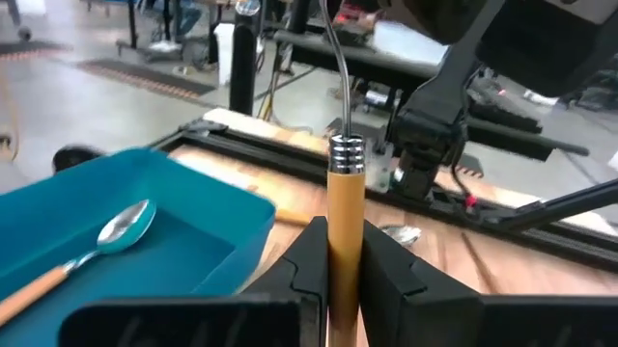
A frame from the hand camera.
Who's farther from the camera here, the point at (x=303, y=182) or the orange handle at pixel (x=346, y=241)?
point at (x=303, y=182)
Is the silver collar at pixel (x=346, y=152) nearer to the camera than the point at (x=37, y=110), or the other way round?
silver collar at pixel (x=346, y=152)
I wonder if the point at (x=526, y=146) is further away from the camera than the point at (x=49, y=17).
no
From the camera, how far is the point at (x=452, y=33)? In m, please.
0.116
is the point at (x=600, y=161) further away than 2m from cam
yes
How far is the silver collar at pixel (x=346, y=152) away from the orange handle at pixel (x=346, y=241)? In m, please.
0.023
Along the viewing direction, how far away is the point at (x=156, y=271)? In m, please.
0.287
